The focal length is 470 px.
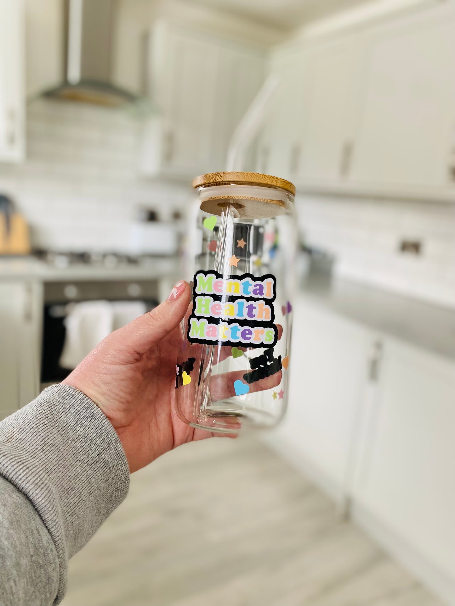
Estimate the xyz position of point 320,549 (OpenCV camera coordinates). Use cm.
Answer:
(35, 92, 174)

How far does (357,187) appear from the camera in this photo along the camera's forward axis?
2260 millimetres

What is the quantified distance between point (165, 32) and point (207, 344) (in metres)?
2.64

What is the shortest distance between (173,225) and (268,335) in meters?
2.60

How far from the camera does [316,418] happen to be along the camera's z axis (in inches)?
83.1

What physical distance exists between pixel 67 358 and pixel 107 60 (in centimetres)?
242

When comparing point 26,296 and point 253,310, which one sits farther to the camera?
point 26,296

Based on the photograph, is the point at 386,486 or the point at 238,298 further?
the point at 386,486

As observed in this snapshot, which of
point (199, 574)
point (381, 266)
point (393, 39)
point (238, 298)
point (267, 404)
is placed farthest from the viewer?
point (381, 266)

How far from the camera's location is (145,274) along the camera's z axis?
2445mm

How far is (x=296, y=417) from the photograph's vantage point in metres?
2.23

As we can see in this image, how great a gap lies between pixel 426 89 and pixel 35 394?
206cm

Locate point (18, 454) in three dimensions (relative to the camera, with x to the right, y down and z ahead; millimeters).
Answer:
(-177, 128, 395)

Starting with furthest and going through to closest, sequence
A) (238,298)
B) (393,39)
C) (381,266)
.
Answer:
(381,266) → (393,39) → (238,298)

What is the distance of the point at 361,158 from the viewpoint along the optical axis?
88.0 inches

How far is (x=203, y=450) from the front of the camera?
88.9 inches

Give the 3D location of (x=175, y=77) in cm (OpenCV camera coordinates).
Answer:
(-29, -127, 262)

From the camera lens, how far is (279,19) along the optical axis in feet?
9.49

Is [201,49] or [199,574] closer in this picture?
[199,574]

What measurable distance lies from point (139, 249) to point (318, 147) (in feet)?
3.91

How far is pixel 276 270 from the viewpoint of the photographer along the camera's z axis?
56 cm

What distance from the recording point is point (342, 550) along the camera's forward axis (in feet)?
5.75

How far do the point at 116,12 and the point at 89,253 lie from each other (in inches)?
53.2
